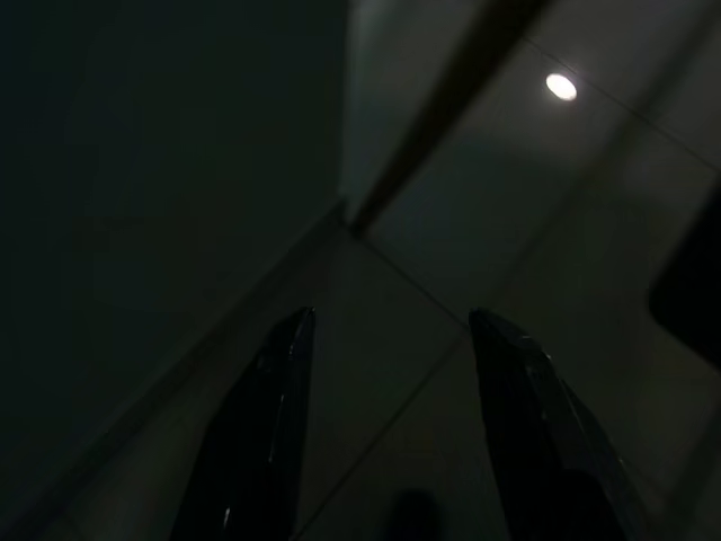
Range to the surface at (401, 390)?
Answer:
Around 0.708 metres
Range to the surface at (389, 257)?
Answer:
Around 0.795 metres
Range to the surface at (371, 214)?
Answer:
Around 0.743 metres
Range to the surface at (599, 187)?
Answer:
Around 0.861 metres
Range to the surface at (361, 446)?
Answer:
Around 0.674 metres
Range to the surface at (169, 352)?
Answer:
Around 0.593 metres
